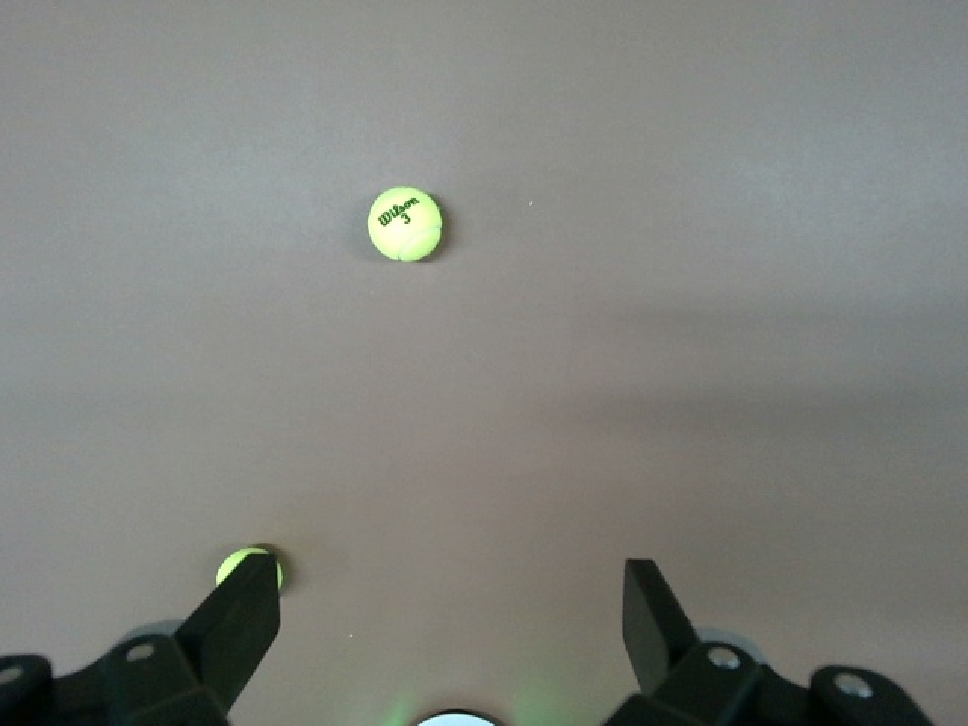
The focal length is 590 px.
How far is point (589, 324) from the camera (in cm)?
60.8
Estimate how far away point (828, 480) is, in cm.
63.4
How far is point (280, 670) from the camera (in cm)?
70.7
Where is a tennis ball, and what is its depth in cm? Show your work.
Position in the image: (404, 220)
Endpoints: (368, 223), (440, 223)
Size in the image = 440 − 368 = 72 px
True size ≈ 6.8 cm
Distance = focal length × true size / size in the image = 590 × 6.8 / 72 = 55.7 cm
